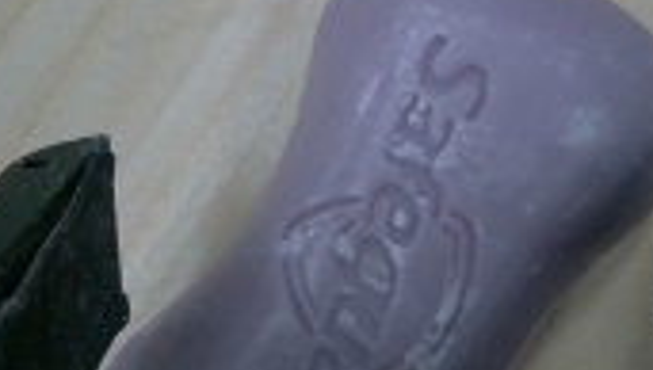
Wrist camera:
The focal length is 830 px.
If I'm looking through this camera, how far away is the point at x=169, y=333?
8.8 centimeters
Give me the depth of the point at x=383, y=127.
10.3 centimeters
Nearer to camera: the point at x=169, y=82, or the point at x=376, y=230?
The point at x=376, y=230
